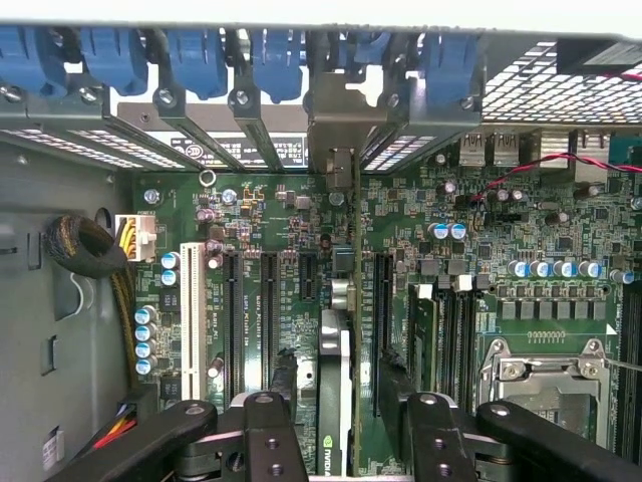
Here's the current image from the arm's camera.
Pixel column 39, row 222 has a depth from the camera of 15.1 cm.
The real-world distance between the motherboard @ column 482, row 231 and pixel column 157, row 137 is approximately 17.1 cm.
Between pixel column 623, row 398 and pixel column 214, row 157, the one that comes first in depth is pixel column 214, row 157.
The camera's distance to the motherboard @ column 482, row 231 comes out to 21.9 cm.
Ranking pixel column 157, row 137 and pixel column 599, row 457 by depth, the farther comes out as pixel column 157, row 137.
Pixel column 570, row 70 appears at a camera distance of 9.1 cm.
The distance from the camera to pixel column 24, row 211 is 14.3 cm.
